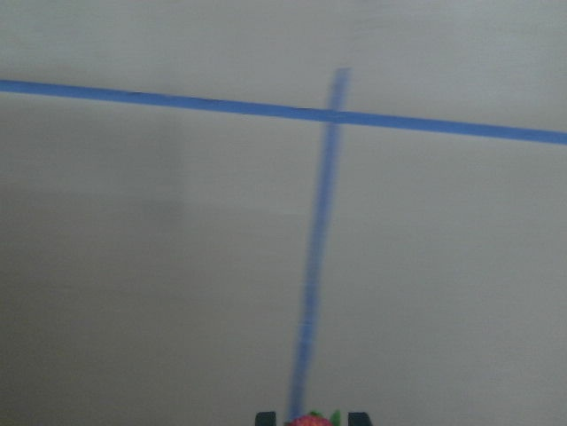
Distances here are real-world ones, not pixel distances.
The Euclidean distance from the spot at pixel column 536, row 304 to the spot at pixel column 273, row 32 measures 12.0 inches.
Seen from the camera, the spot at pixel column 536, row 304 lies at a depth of 13.0 inches.
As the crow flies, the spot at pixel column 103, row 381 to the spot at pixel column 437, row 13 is 15.8 inches.
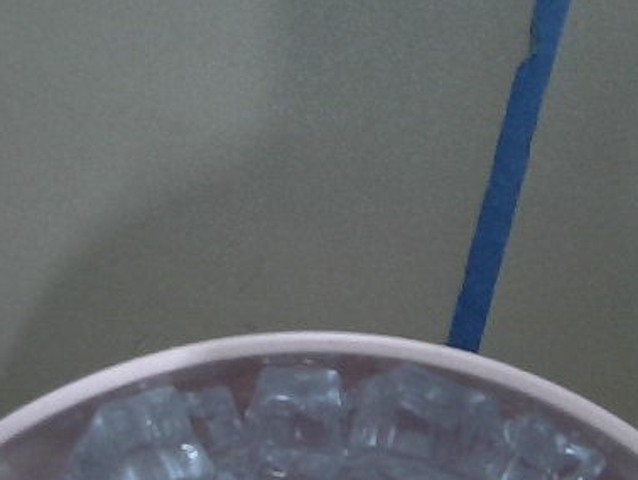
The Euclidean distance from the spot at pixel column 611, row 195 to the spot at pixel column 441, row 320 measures 2.4 inches.
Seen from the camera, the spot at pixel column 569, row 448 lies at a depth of 6.3 inches.
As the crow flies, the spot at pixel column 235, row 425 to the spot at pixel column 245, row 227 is 2.8 inches.
